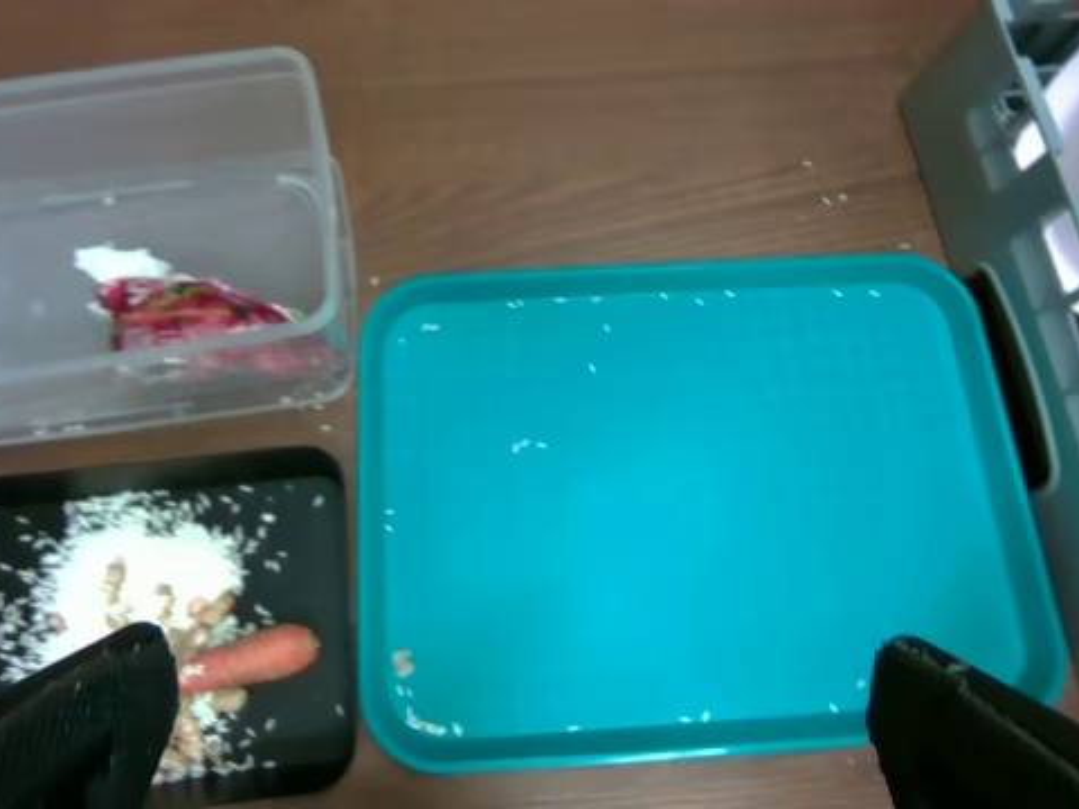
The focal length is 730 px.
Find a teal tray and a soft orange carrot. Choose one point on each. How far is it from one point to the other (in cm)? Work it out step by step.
Teal tray: at (691, 482), depth ≈ 46.2 cm
Soft orange carrot: at (277, 652), depth ≈ 40.9 cm
Offset in the image plane ≈ 26.0 cm
Depth offset = 46.2 − 40.9 = 5.3 cm
Distance = √(offset in the image plane² + depth offset²) = √(26.0² + 5.3²) = 26.5 cm
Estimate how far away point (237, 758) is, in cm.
41.2
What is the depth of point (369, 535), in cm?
43.9
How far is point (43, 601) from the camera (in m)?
0.435
